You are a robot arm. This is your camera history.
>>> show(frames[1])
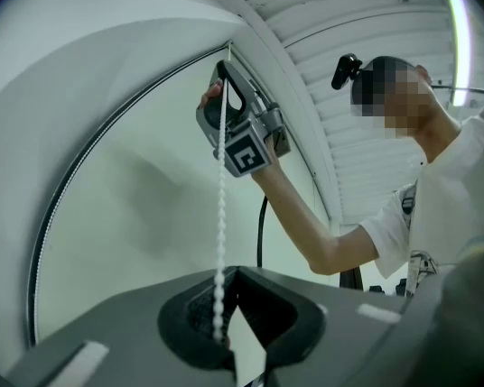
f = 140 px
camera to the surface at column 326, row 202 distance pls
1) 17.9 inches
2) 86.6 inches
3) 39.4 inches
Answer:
2) 86.6 inches
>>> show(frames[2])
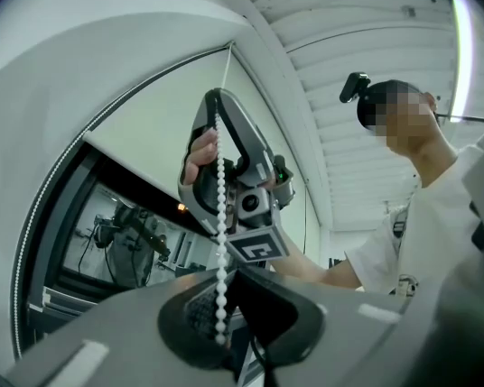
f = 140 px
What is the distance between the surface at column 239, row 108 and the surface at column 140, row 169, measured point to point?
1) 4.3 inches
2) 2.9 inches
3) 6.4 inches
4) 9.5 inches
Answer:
4) 9.5 inches
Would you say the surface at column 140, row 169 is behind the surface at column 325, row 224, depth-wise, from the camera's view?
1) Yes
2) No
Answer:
2) No
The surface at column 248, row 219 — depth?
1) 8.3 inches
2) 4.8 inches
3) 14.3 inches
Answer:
2) 4.8 inches
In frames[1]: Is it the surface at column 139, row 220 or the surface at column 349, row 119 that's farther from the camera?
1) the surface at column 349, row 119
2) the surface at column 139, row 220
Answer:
1) the surface at column 349, row 119
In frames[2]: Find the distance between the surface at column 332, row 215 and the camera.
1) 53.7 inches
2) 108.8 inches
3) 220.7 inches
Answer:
2) 108.8 inches
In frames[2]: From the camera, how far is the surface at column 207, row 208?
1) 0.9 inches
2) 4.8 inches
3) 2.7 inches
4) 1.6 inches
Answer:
2) 4.8 inches
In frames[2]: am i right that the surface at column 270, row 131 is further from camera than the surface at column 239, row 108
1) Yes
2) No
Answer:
1) Yes
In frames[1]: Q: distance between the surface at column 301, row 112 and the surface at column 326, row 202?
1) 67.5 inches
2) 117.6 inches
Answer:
1) 67.5 inches
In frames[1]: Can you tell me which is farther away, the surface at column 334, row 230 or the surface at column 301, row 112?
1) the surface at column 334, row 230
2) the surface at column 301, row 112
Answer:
1) the surface at column 334, row 230
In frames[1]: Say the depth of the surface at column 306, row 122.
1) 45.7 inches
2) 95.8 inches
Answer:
1) 45.7 inches
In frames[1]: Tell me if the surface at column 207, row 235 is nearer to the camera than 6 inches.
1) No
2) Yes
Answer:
1) No
